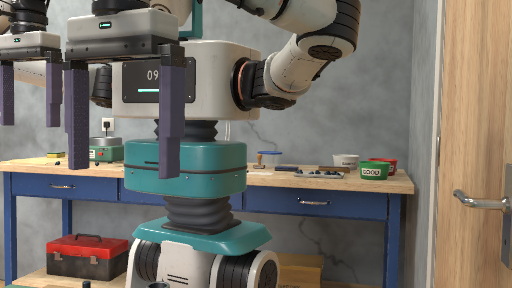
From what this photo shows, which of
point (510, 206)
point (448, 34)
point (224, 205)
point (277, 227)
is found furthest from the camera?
point (277, 227)

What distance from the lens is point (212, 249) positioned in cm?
102.8

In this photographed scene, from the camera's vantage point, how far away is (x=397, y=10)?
95.20 inches

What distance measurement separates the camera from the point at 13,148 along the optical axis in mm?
3054

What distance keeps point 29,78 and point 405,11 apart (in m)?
1.948

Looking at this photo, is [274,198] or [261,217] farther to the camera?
[261,217]

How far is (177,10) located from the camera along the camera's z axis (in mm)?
969

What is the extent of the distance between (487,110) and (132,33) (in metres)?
0.648

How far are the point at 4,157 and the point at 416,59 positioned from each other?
8.746ft

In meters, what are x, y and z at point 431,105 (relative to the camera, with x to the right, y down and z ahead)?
(0.605, -0.133, 1.573)

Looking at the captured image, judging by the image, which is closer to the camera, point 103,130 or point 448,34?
point 448,34

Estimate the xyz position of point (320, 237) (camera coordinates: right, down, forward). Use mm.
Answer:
(365, 529, 2580)

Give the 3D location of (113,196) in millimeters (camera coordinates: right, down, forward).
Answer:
(-703, 259, 2250)

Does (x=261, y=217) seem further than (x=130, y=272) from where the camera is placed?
Yes

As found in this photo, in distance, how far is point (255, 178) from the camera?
2.010 m

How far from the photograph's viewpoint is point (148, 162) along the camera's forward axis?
1.018 metres

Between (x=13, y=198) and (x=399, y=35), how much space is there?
2225 millimetres

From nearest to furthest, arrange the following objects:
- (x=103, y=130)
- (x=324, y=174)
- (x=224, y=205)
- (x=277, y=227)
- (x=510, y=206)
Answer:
(x=510, y=206) < (x=224, y=205) < (x=324, y=174) < (x=277, y=227) < (x=103, y=130)

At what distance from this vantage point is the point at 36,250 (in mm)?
3051

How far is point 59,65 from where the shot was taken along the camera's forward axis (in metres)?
0.854

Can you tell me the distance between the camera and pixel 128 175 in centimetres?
105.7

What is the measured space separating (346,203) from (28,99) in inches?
87.50

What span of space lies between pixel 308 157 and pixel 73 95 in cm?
210.2
